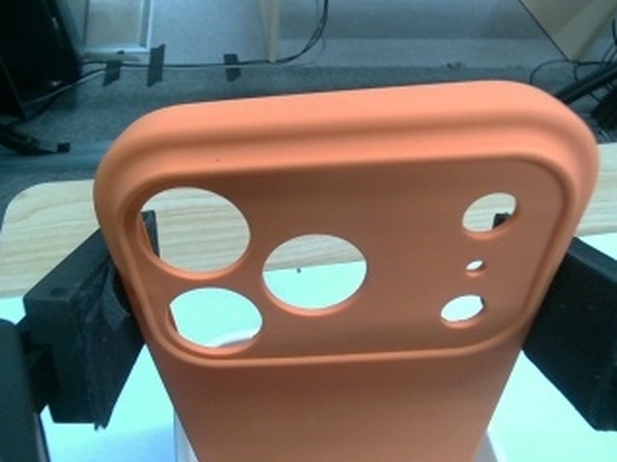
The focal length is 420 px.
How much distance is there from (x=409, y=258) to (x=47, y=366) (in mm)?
63

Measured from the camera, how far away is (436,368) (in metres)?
0.09

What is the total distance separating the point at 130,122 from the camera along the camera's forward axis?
4.065 feet

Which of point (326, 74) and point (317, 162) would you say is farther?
point (326, 74)

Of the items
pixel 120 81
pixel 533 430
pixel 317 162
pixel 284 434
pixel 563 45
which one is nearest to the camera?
pixel 317 162

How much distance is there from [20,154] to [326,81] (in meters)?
0.98

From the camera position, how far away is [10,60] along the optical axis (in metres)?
1.14

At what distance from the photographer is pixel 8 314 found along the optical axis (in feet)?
0.74

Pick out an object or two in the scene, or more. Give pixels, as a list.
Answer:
- orange phone case [353, 289]

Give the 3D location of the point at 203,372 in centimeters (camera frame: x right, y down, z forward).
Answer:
(-2.2, 2.9, 8.5)

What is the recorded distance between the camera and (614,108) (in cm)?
133.6

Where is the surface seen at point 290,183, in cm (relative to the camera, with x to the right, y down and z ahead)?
(-0.3, -0.7, 6.3)

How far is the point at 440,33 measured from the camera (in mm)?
1673

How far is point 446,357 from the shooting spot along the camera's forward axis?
0.287 ft

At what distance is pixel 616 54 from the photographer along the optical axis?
1.64 metres

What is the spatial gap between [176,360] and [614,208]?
1.283ft

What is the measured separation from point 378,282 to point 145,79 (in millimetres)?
1493

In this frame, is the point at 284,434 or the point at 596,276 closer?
the point at 596,276
